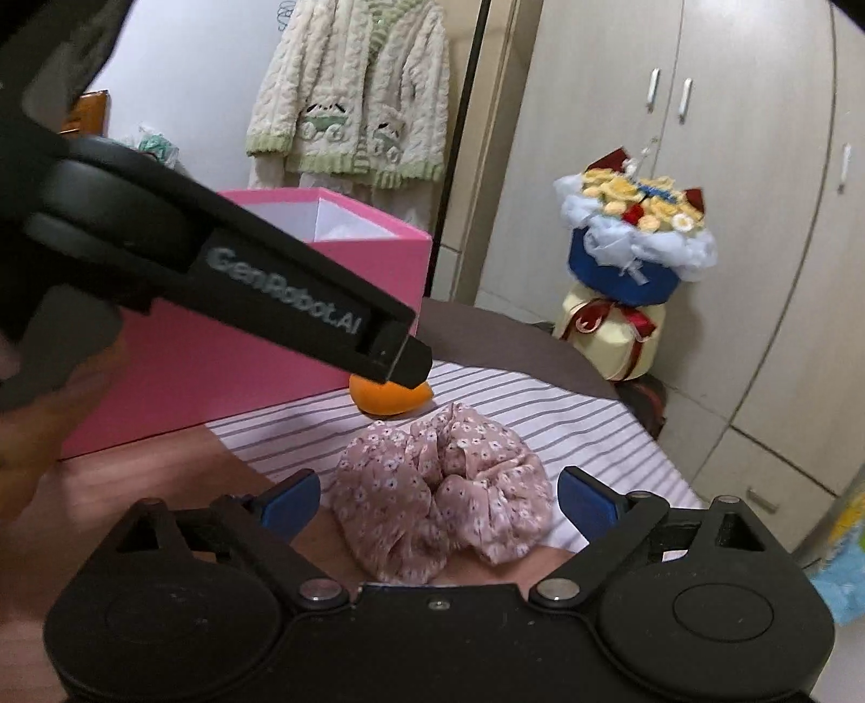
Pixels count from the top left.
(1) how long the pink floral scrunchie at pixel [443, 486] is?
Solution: approximately 4 inches
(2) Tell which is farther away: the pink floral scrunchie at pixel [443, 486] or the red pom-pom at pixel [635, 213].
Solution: the red pom-pom
